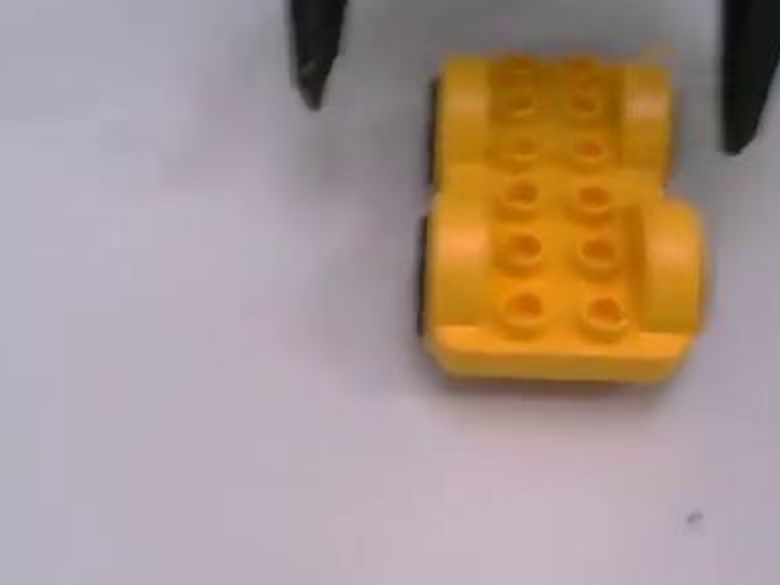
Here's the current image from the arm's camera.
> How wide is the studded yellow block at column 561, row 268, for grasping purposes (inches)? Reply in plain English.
The studded yellow block at column 561, row 268 is roughly 2.2 in across.
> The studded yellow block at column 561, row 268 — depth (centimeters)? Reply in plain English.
The camera sees the studded yellow block at column 561, row 268 at a depth of 16.7 cm.
